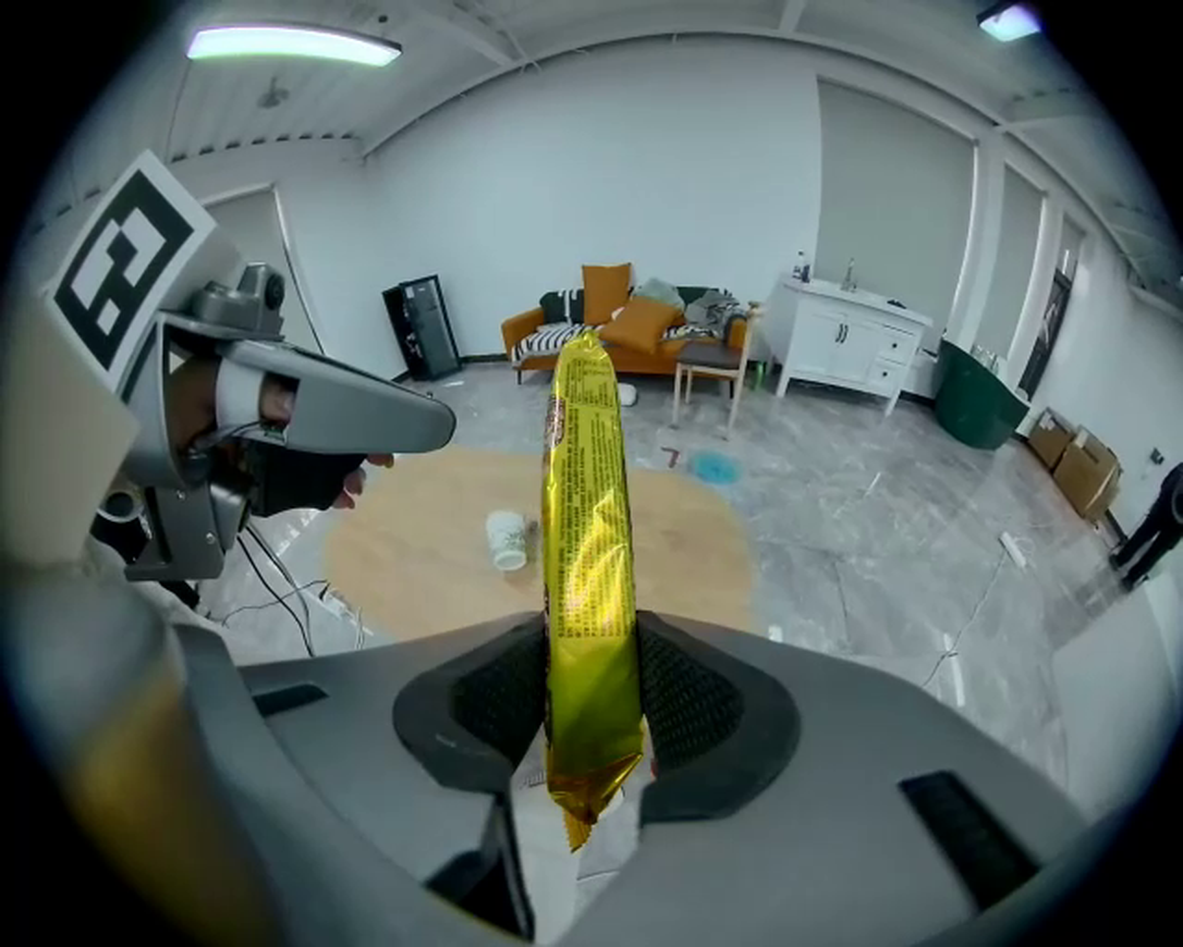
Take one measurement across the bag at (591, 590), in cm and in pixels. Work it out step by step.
Physical size ≈ 3.2 cm
Opposite edges: (547, 591), (635, 590)
Size in pixels = sqrt((635 - 547)^2 + (591 - 590)^2) = 88 px
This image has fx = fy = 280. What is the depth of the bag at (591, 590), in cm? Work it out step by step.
Depth = focal length * physical size / size in pixels = 280 * 3.2 / 88 = 10.2 cm
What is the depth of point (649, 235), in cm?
167.5
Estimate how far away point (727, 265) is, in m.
1.651
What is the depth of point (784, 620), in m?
0.714
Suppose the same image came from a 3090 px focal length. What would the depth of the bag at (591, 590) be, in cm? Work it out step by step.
Depth = focal length * physical size / size in pixels = 3090 * 3.2 / 88 = 112.4 cm
